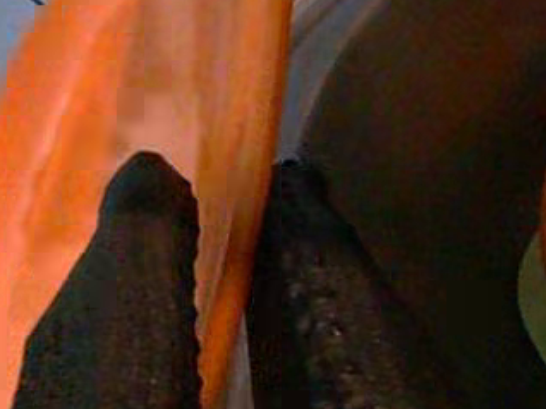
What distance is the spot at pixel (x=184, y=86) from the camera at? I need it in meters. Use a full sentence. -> The range from the camera to the spot at pixel (x=184, y=86) is 0.153 m.
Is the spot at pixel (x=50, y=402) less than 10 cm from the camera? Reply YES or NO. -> YES
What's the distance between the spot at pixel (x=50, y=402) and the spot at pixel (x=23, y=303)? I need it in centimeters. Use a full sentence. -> The estimated distance from the spot at pixel (x=23, y=303) to the spot at pixel (x=50, y=402) is 16.4 cm.
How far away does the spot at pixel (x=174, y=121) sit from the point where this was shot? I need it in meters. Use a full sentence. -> The range from the camera to the spot at pixel (x=174, y=121) is 0.158 m.
